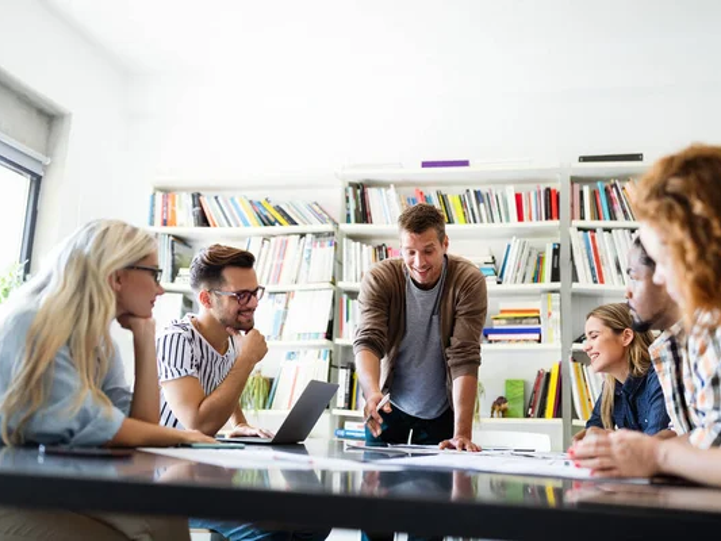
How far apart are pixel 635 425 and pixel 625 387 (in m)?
0.15

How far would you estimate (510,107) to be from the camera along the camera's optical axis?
4528 mm

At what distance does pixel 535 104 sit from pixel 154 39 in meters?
2.37

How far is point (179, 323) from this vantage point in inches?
86.5

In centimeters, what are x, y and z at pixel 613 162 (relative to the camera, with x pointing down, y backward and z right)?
(-59, -405, 140)

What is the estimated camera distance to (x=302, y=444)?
192cm

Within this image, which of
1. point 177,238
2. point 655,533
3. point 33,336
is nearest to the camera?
point 655,533

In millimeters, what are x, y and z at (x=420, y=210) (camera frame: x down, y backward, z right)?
(-205, -2506, 203)

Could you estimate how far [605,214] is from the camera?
4.07 m

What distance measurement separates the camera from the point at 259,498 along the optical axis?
672 mm

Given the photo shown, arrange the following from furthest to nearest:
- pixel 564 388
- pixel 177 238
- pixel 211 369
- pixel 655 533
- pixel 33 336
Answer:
pixel 177 238 > pixel 564 388 > pixel 211 369 > pixel 33 336 > pixel 655 533

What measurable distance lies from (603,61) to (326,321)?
2273 mm

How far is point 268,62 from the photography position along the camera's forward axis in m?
4.71

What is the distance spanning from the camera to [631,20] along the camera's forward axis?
408 cm

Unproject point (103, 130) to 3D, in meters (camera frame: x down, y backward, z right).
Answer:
(-0.90, -4.75, -1.66)

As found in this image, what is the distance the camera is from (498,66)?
14.8 feet

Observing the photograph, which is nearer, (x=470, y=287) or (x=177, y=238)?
(x=470, y=287)

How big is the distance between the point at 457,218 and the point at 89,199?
228 cm

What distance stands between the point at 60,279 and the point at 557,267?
3162mm

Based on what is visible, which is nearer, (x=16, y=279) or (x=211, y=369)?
(x=211, y=369)

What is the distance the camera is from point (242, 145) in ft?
15.8

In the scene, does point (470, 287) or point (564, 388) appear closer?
point (470, 287)

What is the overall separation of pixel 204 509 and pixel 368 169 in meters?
3.71
